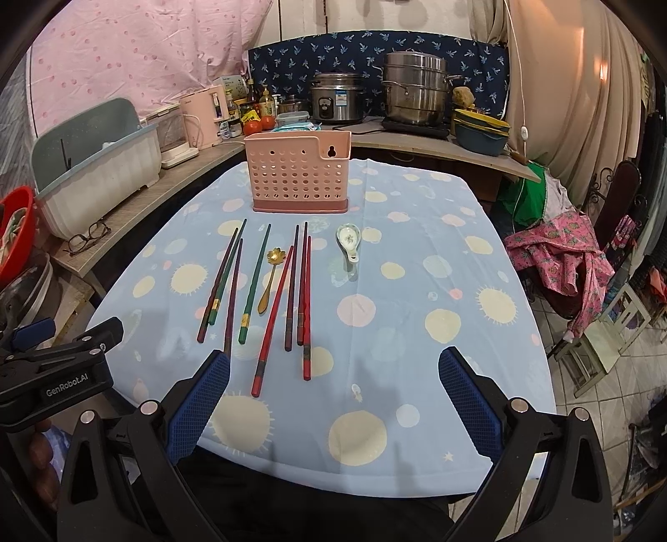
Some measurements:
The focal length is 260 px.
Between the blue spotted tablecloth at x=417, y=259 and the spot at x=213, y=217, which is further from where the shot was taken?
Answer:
the spot at x=213, y=217
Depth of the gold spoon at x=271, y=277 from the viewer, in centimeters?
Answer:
about 35.3 centimeters
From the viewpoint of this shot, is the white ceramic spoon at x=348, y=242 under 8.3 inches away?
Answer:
no
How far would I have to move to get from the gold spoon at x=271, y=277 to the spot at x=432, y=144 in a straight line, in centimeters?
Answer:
about 81.1 centimeters
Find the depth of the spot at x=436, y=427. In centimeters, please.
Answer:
about 20.2 centimeters
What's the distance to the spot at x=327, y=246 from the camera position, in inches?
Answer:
about 15.7 inches
